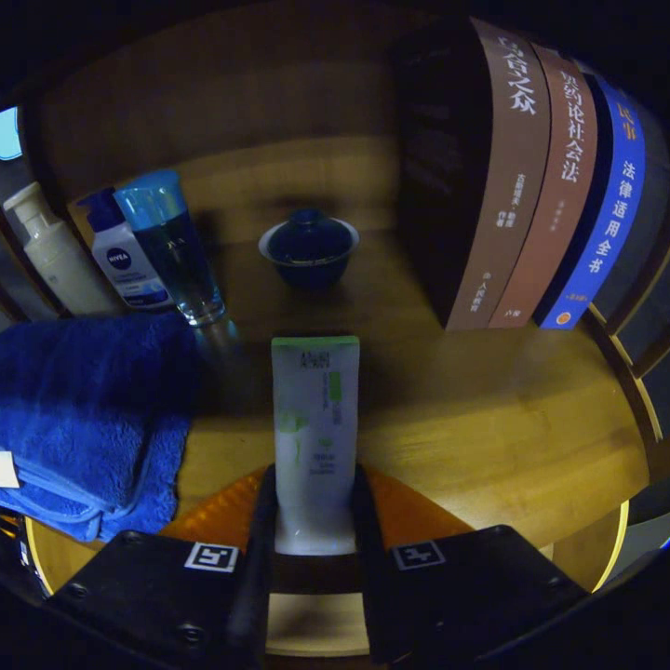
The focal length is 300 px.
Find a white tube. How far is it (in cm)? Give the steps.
Location: (314, 437)
Edges: (275, 446), (356, 446)
Apparent size = 356 − 275 = 81 px
Real size ≈ 3.2 cm
Depth = focal length × real size ÷ apparent size = 300 × 3.2 ÷ 81 = 11.9 cm
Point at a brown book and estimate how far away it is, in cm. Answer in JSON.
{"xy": [506, 186], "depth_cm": 10.7}
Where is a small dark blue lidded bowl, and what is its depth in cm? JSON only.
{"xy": [308, 247], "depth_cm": 20.7}
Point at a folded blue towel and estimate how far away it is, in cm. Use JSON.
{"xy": [78, 419], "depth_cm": 11.5}
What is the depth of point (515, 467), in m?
0.137
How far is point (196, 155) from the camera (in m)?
0.219
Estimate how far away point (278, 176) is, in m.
0.249
